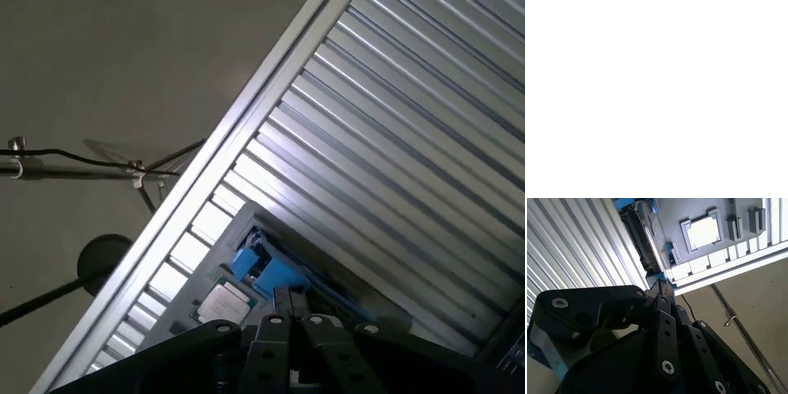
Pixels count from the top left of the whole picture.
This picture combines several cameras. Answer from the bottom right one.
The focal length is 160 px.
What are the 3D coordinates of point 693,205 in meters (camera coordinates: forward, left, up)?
(0.266, -0.060, 0.152)

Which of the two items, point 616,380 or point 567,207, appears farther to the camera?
point 567,207

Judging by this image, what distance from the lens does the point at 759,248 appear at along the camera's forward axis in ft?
1.022

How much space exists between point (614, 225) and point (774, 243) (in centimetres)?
30.3

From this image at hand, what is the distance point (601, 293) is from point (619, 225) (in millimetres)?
240

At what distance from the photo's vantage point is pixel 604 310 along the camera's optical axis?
0.284 ft

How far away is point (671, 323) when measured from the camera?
0.302 ft

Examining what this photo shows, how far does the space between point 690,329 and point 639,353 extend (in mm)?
36

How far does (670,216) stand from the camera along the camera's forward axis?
27.4 centimetres

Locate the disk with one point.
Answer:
[654, 234]

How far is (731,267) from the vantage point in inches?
13.13

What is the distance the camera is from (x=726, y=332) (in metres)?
1.416

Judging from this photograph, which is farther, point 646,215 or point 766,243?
point 766,243

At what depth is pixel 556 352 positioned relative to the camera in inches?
2.44

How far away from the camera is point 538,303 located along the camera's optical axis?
6.4cm

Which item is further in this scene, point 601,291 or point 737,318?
point 737,318

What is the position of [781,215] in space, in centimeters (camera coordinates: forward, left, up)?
(28.1, -21.8, 14.4)

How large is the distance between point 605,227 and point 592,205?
0.127 ft
